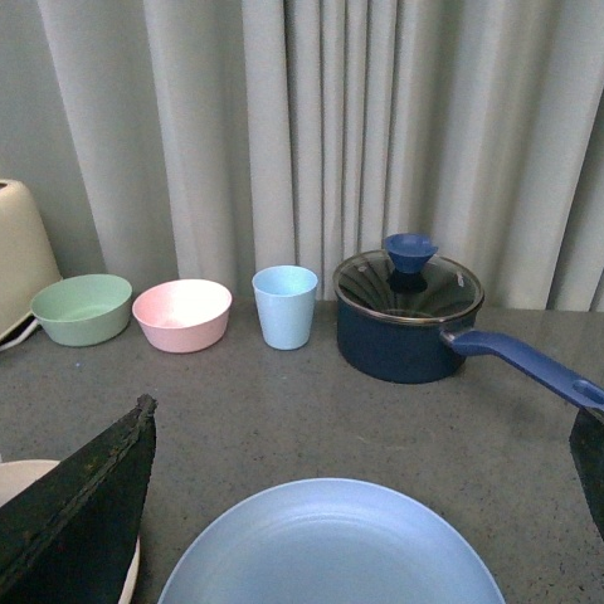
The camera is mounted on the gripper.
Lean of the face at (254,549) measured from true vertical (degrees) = 69
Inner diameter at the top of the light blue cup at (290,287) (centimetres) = 8
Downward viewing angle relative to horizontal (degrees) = 29
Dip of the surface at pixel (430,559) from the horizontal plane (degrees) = 27
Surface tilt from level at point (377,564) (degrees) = 4
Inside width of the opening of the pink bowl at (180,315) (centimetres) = 11
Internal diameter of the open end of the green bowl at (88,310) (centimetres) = 11
